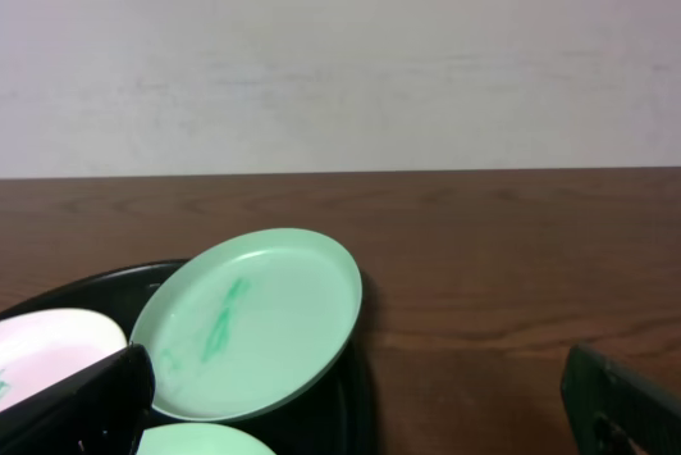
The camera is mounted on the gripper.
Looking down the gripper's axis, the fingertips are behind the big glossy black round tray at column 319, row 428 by 11.4 cm.
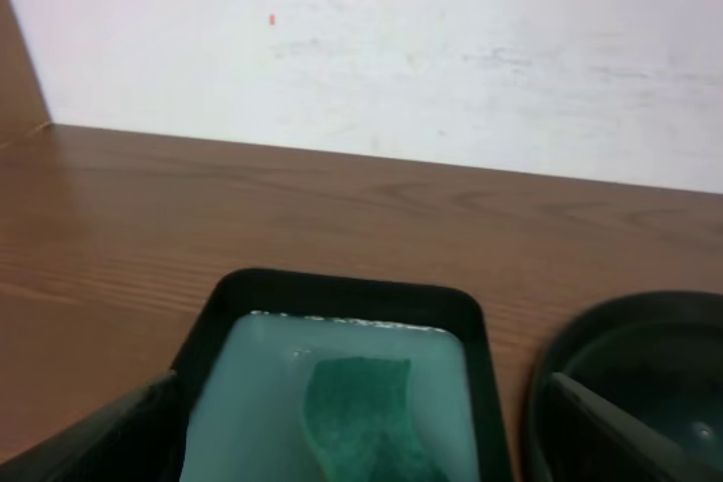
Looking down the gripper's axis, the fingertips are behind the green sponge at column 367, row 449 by 8.4 cm.
